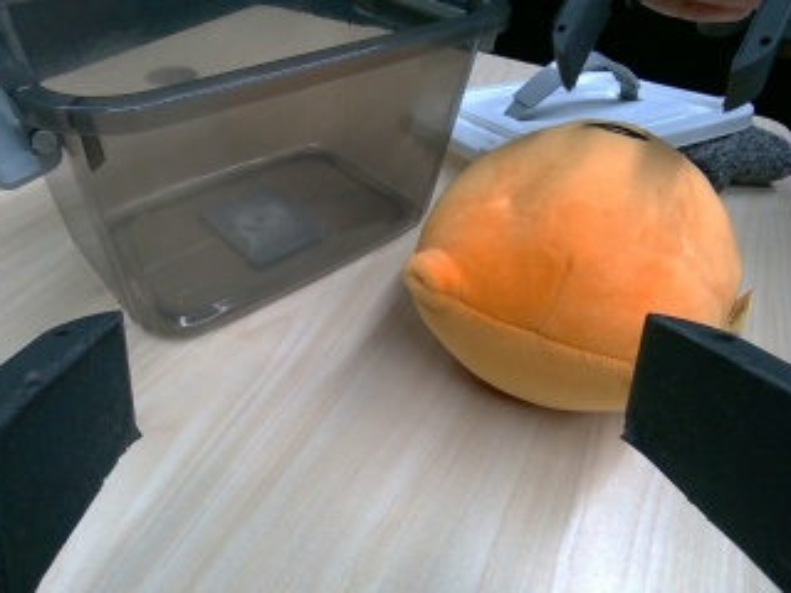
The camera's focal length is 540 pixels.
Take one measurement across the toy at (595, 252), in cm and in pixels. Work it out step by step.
Physical size ≈ 12.5 cm
Endpoints: (451, 352), (706, 177)
Size in pixels = sqrt((706 - 451)^2 + (352 - 177)^2) = 309 px
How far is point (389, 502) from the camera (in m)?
0.21
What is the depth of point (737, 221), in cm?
36.3
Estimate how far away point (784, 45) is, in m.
0.17
